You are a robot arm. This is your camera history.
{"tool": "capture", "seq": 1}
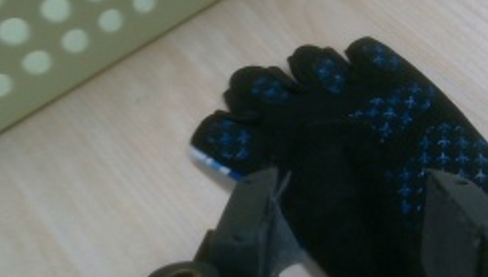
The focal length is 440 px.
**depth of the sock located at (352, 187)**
Its depth is about 145 mm.

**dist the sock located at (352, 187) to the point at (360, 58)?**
Estimated: 60 mm.

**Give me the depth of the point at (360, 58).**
That's 177 mm.

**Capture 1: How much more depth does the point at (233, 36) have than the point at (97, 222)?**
It's 38 mm deeper.

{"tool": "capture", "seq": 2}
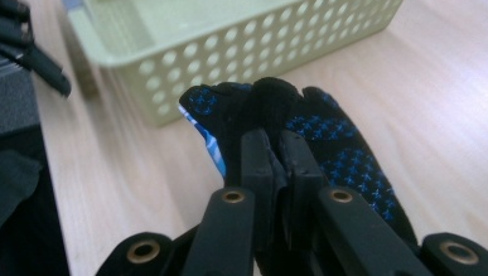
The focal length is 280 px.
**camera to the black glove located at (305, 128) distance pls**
Roughly 121 mm from the viewpoint.

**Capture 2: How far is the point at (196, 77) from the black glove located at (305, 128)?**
~108 mm

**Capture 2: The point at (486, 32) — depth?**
That's 291 mm.

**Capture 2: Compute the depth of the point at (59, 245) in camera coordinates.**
The camera is 283 mm from the point at (59, 245).

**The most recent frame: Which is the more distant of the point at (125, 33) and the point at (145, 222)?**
I'd go with the point at (125, 33).

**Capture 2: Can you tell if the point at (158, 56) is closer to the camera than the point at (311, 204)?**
no

